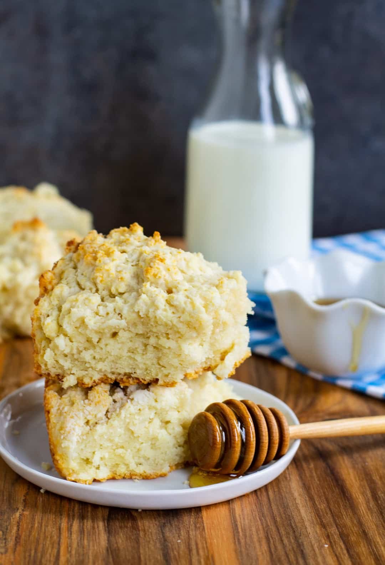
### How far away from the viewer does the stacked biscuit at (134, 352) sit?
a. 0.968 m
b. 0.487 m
b

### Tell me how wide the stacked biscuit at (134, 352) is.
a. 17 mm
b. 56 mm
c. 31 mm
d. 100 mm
d

